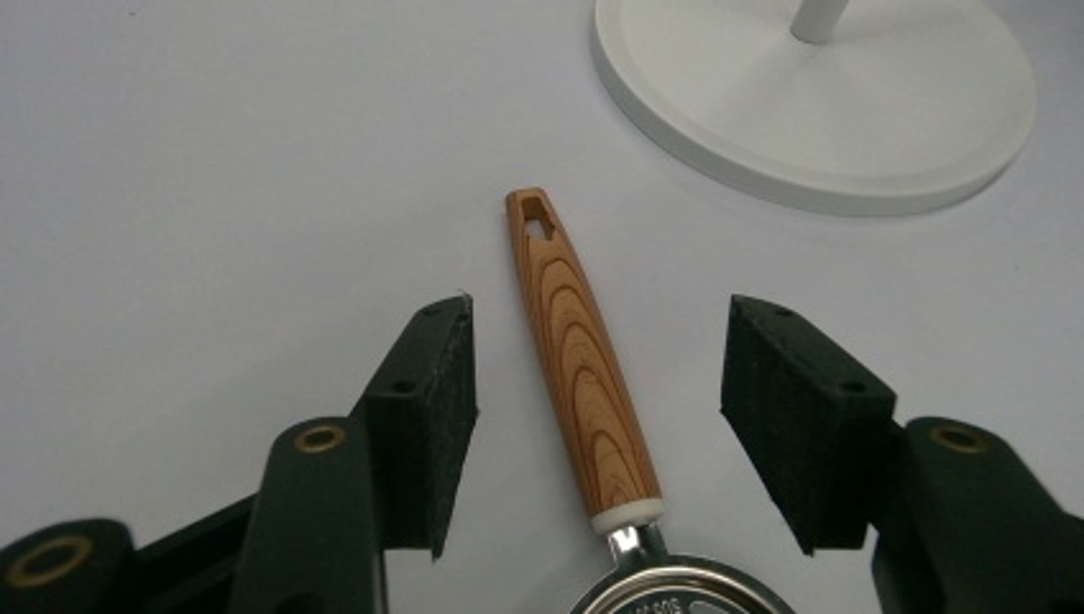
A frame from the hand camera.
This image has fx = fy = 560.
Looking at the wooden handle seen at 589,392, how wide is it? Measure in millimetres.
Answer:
My estimate is 21 mm.
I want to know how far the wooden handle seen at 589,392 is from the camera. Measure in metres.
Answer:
Its depth is about 0.154 m.
